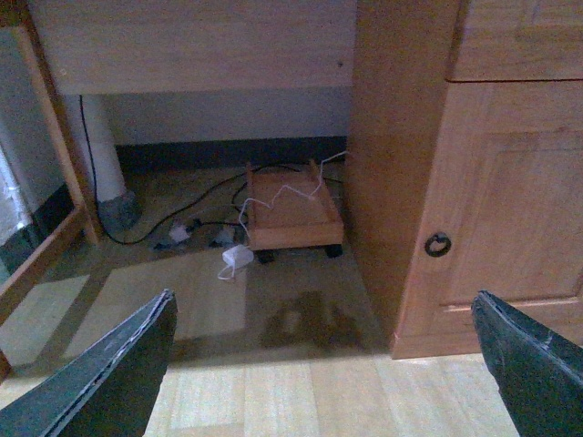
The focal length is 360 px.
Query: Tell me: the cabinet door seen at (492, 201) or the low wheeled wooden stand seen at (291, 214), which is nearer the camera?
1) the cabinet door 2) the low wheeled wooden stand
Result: 1)
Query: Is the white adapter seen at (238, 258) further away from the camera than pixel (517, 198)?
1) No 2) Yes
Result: 2)
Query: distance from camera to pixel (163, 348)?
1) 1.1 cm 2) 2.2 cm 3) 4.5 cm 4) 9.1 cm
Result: 4)
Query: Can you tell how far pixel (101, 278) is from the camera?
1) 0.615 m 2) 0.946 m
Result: 2)
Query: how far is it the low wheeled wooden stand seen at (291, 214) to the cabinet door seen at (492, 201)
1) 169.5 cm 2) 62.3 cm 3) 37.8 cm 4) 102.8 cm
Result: 2)
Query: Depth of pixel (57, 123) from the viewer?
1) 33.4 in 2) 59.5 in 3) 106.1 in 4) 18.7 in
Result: 1)
